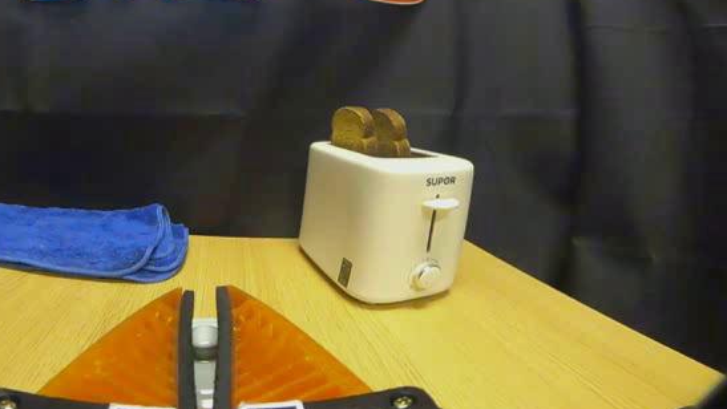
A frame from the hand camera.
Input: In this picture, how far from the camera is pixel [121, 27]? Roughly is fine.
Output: 0.42 m
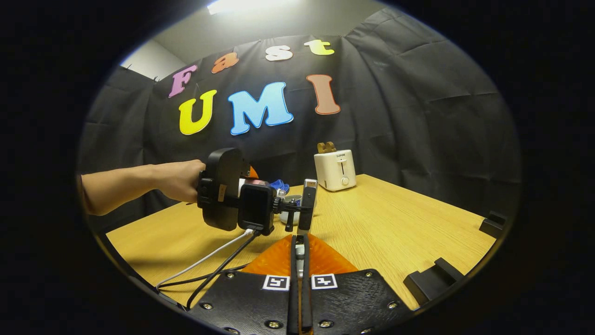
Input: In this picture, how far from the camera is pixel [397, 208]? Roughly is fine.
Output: 0.27 m
